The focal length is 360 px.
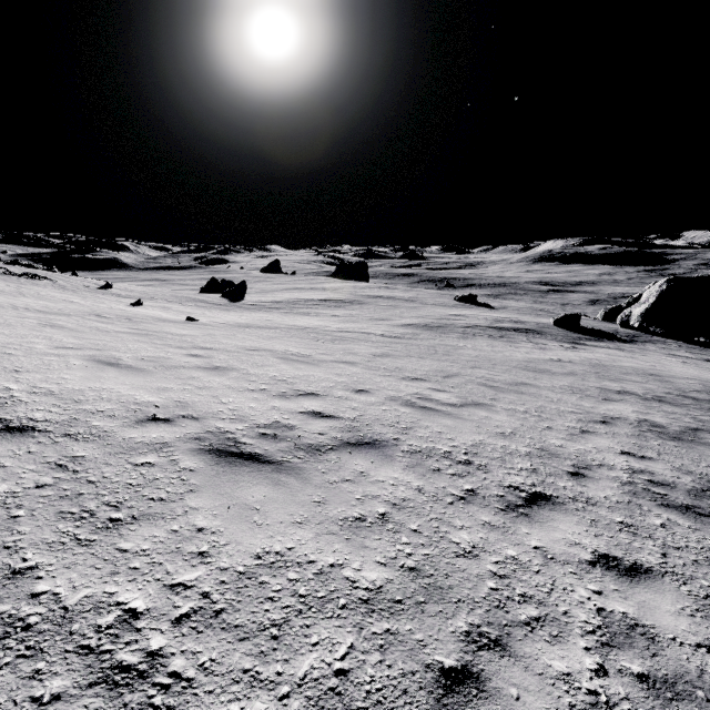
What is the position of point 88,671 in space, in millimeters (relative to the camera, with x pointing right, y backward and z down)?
(-1320, -1757, 1567)

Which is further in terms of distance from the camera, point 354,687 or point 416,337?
point 416,337

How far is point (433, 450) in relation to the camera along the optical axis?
5.23 metres

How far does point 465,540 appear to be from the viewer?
335cm

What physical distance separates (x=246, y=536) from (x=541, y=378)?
12238mm

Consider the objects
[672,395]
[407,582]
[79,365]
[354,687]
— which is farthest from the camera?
[672,395]

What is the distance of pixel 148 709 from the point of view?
166 cm

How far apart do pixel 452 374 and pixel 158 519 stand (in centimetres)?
977

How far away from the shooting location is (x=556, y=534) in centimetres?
371

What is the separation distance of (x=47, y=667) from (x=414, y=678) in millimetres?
1901

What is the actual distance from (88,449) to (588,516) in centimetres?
554

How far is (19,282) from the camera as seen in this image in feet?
71.0

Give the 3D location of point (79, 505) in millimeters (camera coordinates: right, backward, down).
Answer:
(-2190, -2820, 1194)

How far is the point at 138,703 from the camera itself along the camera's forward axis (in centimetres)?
167

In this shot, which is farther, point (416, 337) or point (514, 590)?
point (416, 337)

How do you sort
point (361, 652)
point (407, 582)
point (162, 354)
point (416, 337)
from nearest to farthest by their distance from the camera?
point (361, 652) → point (407, 582) → point (162, 354) → point (416, 337)

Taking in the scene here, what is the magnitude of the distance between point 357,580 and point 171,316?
18192mm

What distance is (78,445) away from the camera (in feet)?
11.9

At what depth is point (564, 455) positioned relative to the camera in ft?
19.6

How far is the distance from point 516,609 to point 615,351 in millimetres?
23944

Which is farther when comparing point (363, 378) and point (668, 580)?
point (363, 378)

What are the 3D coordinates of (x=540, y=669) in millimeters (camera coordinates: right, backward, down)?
(1174, -2242, 1986)

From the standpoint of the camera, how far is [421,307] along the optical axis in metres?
37.3
